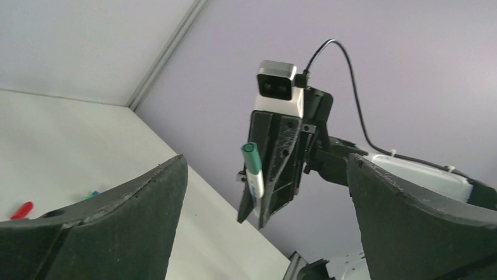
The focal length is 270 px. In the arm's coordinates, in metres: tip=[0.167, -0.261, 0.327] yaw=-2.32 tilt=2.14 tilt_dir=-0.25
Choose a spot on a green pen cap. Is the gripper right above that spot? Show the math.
Green pen cap: at (249, 149)
Spot straight below the gripper: below the image
Offset right in the image ~ -0.007 m
Offset up in the image ~ 0.070 m
Image right, in the arm's axes = (cos(yaw), sin(yaw)) = (cos(-2.32), sin(-2.32)) = (-0.681, -0.732)
Image up, in the arm's axes = (-sin(yaw), cos(yaw)) = (0.732, -0.681)
Move = offset right * image right + offset up * image up = -0.007 * (-0.681, -0.732) + 0.070 * (0.732, -0.681) = (0.056, -0.043) m
New position = tip + move = (0.167, -0.261) + (0.056, -0.043) = (0.223, -0.304) m
Length of the move = sqrt(0.056**2 + (-0.043)**2) = 0.071 m
Lined up (within 0.02 m)? 0.071 >= 0.02, so no
